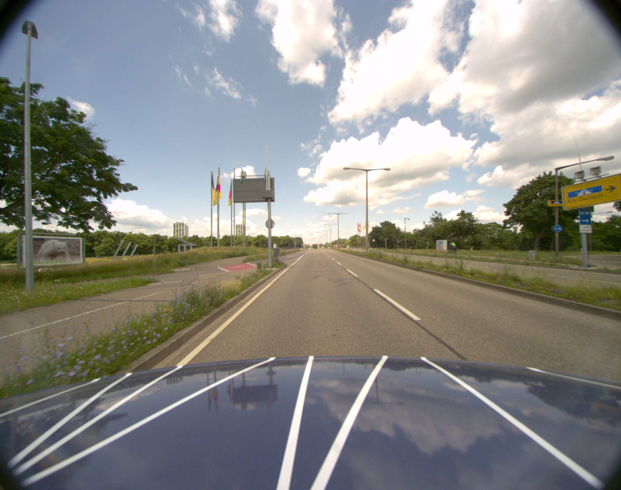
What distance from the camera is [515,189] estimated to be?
42.8 m

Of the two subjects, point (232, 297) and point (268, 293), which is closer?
point (232, 297)

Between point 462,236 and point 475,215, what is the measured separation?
553 centimetres

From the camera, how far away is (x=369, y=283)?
8.87 metres

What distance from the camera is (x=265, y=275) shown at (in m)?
10.9

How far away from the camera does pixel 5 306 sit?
5.44m

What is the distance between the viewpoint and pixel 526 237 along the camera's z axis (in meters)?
55.8

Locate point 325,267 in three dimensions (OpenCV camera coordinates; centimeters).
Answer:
(99, 143, 1578)

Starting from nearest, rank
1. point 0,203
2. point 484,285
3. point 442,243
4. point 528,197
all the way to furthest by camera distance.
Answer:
1. point 484,285
2. point 0,203
3. point 442,243
4. point 528,197

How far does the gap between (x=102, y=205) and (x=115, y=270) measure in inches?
191

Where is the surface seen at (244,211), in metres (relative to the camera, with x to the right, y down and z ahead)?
(-17.87, -9.51, 58.15)

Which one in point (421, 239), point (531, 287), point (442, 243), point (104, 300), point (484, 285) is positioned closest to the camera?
point (531, 287)

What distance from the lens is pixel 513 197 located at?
40646 millimetres

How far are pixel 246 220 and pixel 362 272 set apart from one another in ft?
155

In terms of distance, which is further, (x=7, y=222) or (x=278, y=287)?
(x=7, y=222)

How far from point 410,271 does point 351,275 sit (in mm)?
3474

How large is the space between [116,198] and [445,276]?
67.9 ft

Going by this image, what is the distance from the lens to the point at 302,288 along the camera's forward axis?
8.39 m

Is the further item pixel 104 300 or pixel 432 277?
pixel 432 277

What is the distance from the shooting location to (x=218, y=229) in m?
56.8

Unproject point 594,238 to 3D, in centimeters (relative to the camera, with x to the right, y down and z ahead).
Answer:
(9061, -297, 6998)

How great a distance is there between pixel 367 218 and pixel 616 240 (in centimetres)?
9818

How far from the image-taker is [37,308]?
5305 millimetres
